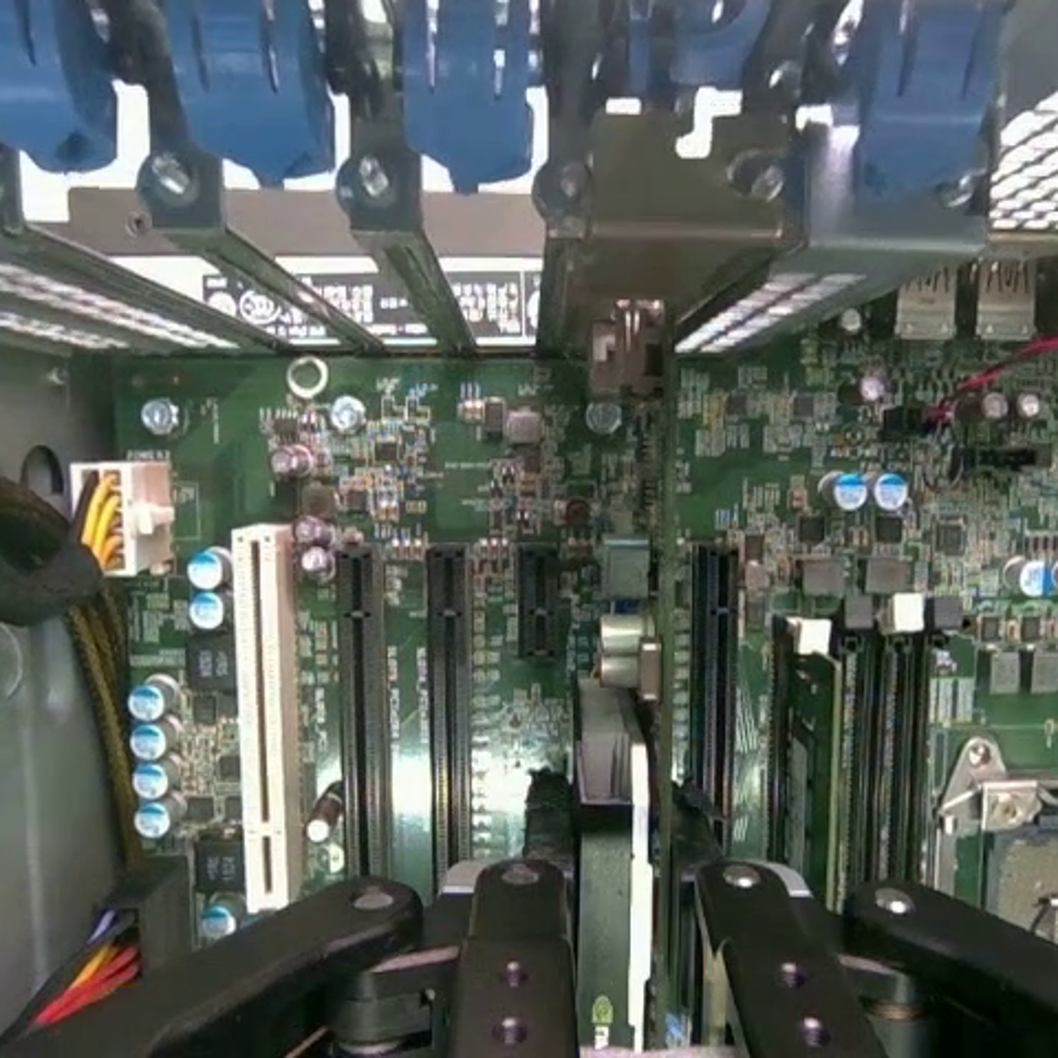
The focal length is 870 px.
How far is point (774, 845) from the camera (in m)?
0.21
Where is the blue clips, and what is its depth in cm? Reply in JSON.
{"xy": [245, 89], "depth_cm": 7.4}
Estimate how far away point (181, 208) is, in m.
0.09
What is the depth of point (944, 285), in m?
0.18
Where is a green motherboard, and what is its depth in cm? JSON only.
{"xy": [488, 640], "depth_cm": 20.3}
